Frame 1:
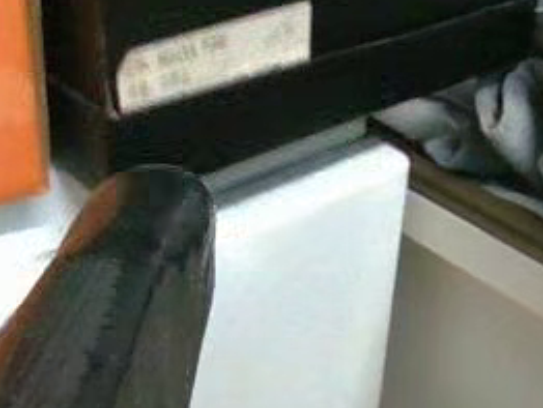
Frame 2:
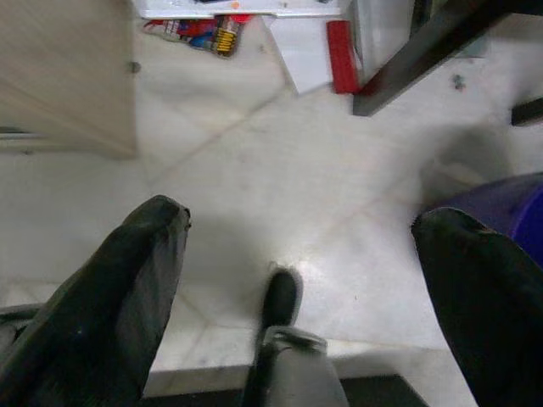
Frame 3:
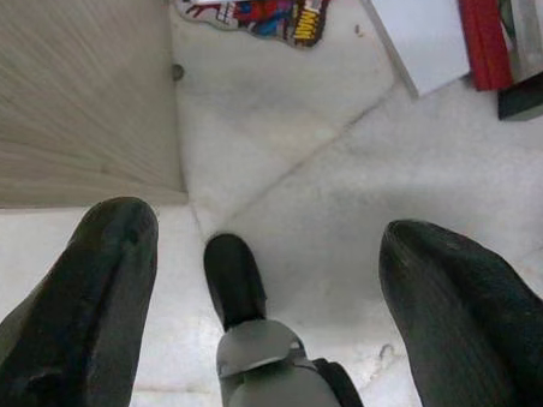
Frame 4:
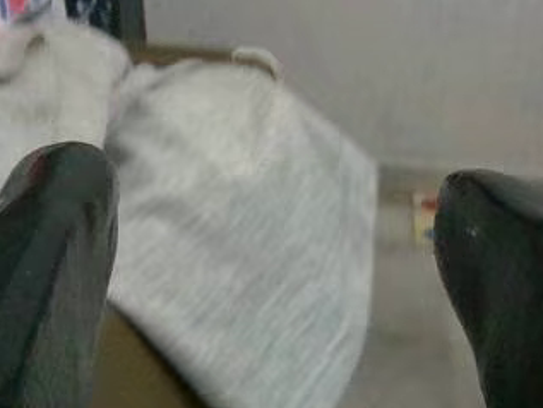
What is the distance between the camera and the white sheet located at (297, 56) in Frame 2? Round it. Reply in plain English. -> The white sheet located at (297, 56) in Frame 2 sits 0.68 m from the camera.
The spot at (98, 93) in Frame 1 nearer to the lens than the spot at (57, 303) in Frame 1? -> nope
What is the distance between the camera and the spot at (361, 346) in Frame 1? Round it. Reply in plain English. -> Seen from the camera, the spot at (361, 346) in Frame 1 lies at a depth of 0.40 m.
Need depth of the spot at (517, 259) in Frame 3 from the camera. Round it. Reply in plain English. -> The distance from the camera to the spot at (517, 259) in Frame 3 is 0.71 m.
